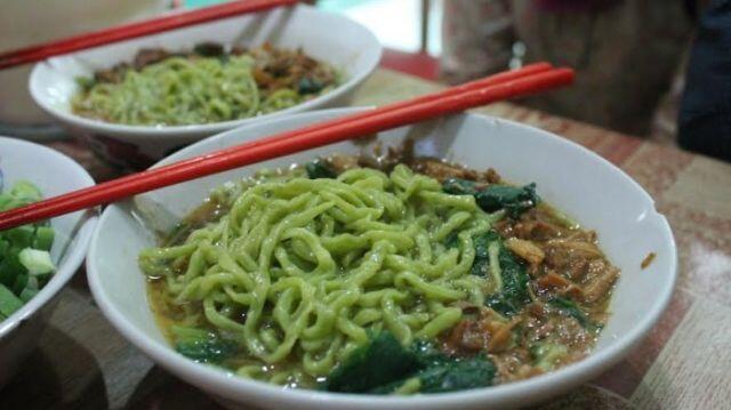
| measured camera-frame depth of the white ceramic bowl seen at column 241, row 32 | 56.0 cm |
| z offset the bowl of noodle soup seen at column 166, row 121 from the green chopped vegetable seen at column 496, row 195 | 8.2 cm |
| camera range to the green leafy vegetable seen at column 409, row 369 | 31.8 cm |
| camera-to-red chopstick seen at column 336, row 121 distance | 40.4 cm |
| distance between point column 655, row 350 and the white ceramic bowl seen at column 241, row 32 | 29.1 cm |
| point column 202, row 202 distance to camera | 40.3 cm |
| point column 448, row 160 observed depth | 42.2 cm |
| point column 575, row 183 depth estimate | 38.8 cm |
